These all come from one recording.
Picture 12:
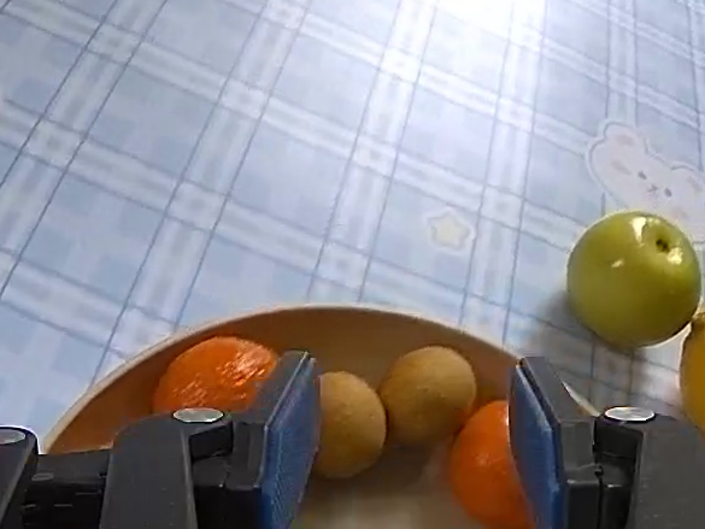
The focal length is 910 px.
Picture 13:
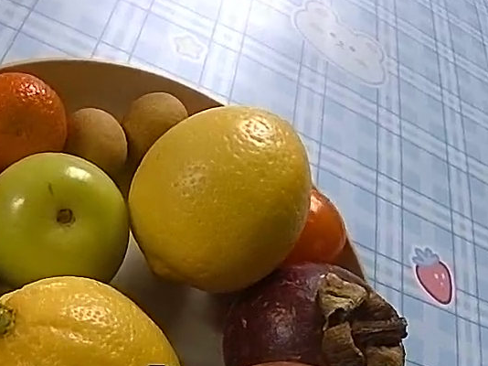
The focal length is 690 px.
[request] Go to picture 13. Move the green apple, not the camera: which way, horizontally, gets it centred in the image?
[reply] right
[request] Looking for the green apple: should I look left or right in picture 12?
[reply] right
